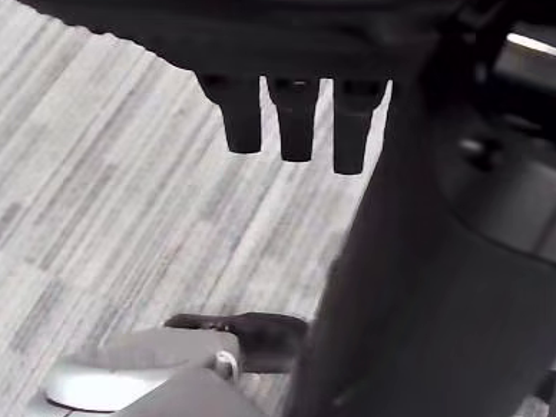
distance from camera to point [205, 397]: 181 millimetres
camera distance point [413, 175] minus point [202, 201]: -567 millimetres
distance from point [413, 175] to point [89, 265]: 611 millimetres
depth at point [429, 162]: 59 millimetres
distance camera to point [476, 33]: 53 millimetres
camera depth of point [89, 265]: 610 millimetres
